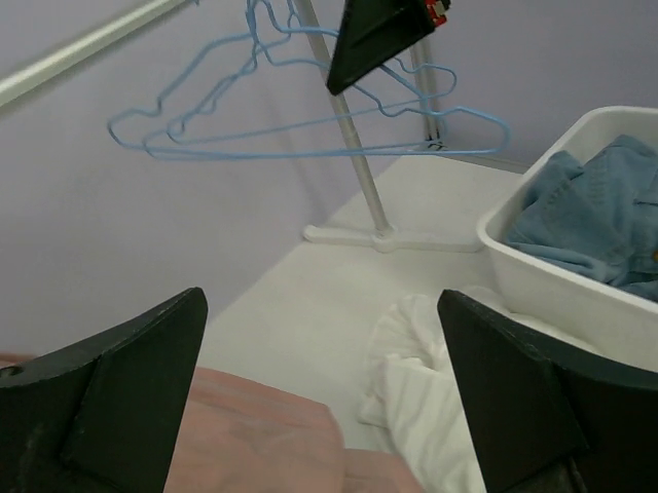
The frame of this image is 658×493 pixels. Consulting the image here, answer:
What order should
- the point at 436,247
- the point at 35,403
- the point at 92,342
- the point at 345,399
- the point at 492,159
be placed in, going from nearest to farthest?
the point at 35,403 → the point at 92,342 → the point at 345,399 → the point at 436,247 → the point at 492,159

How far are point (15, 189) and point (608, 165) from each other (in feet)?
2.570

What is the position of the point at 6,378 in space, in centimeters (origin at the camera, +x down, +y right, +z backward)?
(2.3, -5.7, -7.0)

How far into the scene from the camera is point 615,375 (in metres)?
0.072

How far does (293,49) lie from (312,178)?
24.7 cm

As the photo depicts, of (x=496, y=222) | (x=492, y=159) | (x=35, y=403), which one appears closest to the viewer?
(x=35, y=403)

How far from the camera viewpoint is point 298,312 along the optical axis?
73.8cm

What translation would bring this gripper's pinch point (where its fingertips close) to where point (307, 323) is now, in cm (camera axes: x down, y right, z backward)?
(11.0, -3.8, -56.5)

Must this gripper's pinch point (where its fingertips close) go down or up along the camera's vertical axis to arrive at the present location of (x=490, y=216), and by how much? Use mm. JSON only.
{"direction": "up", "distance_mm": 64}

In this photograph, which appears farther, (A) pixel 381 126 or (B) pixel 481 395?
(A) pixel 381 126

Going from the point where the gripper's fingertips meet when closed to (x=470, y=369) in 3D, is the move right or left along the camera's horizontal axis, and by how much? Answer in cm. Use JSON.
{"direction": "right", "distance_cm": 4.5}

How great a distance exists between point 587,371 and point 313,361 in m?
0.604

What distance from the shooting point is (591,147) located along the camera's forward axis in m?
0.607

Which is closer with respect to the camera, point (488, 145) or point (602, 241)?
point (602, 241)

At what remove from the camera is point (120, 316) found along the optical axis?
669 mm

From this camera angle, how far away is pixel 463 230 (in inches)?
29.82

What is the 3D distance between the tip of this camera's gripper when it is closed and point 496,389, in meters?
0.066

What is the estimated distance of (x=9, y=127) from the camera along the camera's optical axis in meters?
0.493

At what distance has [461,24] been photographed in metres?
0.810

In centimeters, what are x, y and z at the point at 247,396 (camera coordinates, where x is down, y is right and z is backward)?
(10.6, -6.0, -28.9)

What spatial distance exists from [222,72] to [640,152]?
2.058 feet

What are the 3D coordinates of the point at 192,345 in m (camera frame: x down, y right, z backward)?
(0.032, -0.047, -0.135)

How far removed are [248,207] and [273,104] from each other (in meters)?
0.197

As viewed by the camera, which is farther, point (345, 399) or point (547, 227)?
point (345, 399)

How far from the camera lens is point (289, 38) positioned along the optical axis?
69.1 cm

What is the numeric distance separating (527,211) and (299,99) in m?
0.466

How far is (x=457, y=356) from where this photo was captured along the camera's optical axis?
5.27 inches
